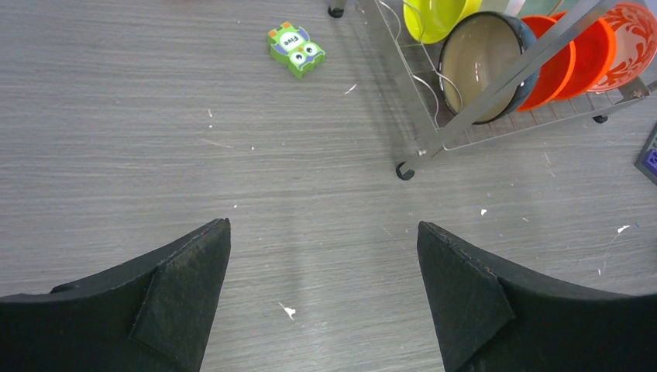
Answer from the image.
Is the dish rack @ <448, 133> positioned less than 40 cm from the arm's fingertips? True or false? true
am i left of the orange bowl @ <557, 69>
True or false? true
